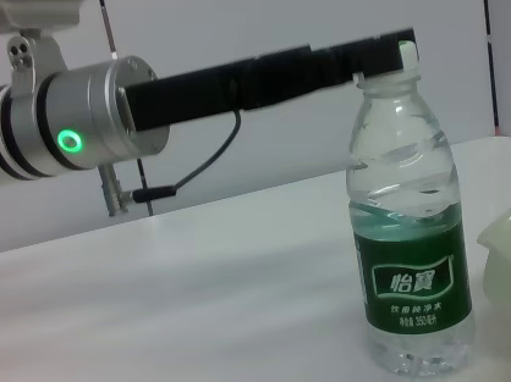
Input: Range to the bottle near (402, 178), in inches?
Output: I'd say 14.9 in.
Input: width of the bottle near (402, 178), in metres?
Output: Probably around 0.058 m.
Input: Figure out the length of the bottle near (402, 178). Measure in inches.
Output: I make the bottle near (402, 178) about 6.5 in.
